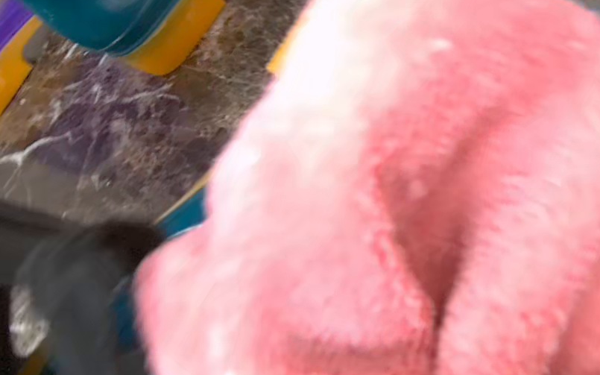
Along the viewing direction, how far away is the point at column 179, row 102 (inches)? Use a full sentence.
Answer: Seen from the camera, the point at column 179, row 102 lies at a depth of 13.4 inches.
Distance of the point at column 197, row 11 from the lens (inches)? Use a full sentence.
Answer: From the lens, the point at column 197, row 11 is about 13.3 inches away.
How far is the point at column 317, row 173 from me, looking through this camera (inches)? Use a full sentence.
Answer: The camera is separated from the point at column 317, row 173 by 3.0 inches.
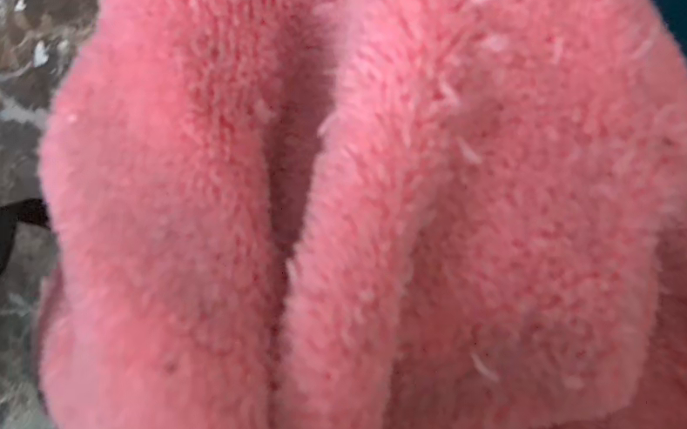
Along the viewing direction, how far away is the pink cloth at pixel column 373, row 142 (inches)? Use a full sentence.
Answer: Seen from the camera, the pink cloth at pixel column 373, row 142 lies at a depth of 3.1 inches.
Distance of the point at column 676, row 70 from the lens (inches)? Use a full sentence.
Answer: From the lens, the point at column 676, row 70 is about 3.4 inches away.
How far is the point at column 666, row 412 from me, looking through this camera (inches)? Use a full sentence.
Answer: The camera is separated from the point at column 666, row 412 by 4.3 inches.
